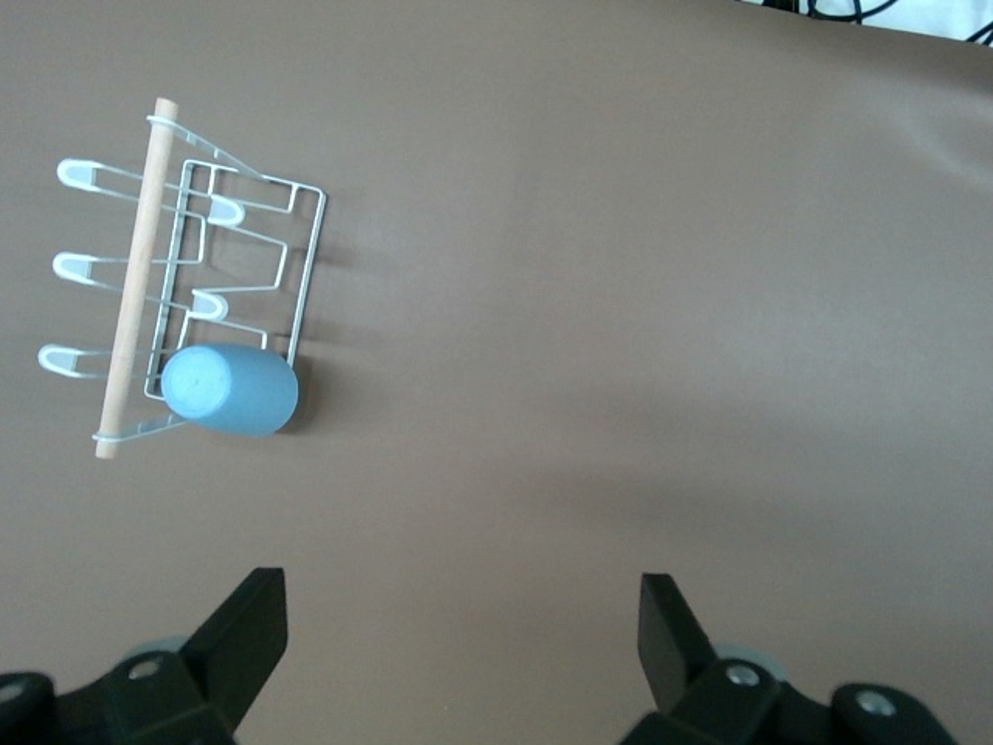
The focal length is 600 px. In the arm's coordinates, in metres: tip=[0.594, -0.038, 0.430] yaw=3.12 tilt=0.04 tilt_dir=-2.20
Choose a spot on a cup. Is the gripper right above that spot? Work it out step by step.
Cup: at (233, 391)
Going straight down, the gripper lands at: (480, 420)
Gap right in the image ~ -0.177 m
Gap up in the image ~ 0.042 m
Image right, in the arm's axes = (cos(yaw), sin(yaw)) = (cos(3.12), sin(3.12)) = (-1.000, 0.022)
Image up, in the arm's axes = (-sin(yaw), cos(yaw)) = (-0.022, -1.000)
Move = gap right * image right + gap up * image up = -0.177 * (-1.000, 0.022) + 0.042 * (-0.022, -1.000) = (0.176, -0.046) m
New position = tip + move = (0.594, -0.038) + (0.176, -0.046) = (0.770, -0.084) m
Length of the move = sqrt(0.176**2 + (-0.046)**2) = 0.182 m
Lined up (within 0.02 m)? 0.182 >= 0.02, so no
